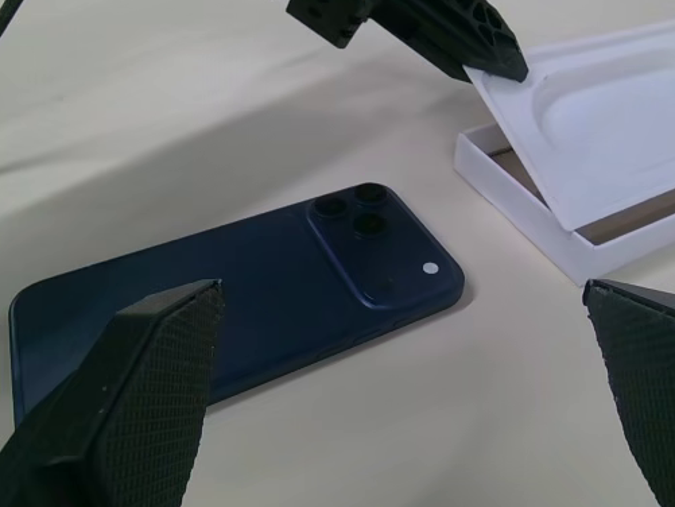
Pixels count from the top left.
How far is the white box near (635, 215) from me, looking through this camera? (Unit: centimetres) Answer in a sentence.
From the lens, the white box near (635, 215) is about 21.8 centimetres away.

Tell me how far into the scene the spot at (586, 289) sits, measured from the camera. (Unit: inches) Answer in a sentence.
The camera sees the spot at (586, 289) at a depth of 4.0 inches.

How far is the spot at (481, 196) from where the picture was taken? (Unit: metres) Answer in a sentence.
Looking through the camera, the spot at (481, 196) is about 0.245 metres away.

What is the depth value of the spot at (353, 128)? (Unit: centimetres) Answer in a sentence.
From where the picture was taken, the spot at (353, 128) is about 29.1 centimetres away.

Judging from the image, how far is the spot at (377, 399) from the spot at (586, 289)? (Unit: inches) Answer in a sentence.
The distance separating the spot at (377, 399) and the spot at (586, 289) is roughly 3.5 inches.

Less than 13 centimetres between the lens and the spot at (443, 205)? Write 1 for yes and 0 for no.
0

